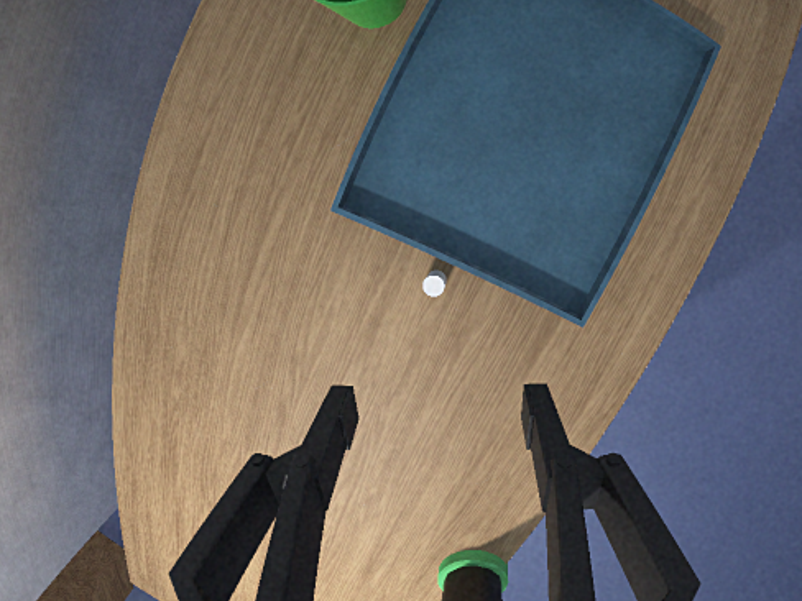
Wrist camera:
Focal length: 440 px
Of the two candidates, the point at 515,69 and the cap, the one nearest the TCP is the cap.
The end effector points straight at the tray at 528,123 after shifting 65 millimetres right and 96 millimetres up.
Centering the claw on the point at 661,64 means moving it 187 millimetres right and 165 millimetres up.
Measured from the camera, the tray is 334 millimetres away.
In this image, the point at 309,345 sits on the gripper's left.
